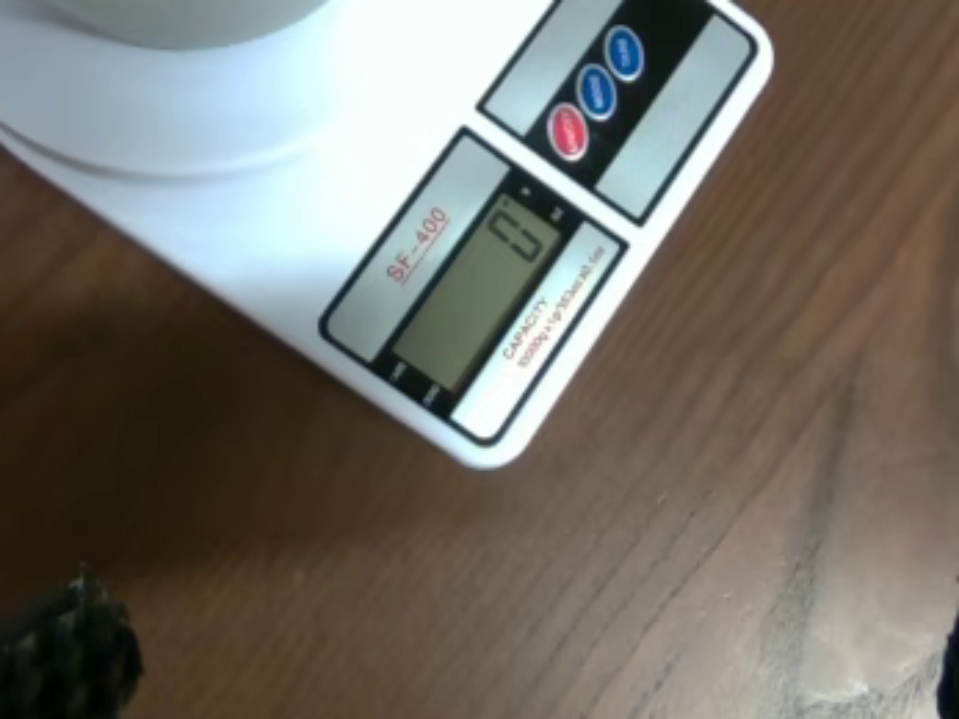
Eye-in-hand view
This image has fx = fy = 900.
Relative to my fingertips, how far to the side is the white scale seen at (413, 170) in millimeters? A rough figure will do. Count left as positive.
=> +35
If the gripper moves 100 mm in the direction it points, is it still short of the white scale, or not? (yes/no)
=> yes
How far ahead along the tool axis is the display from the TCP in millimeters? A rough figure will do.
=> 155
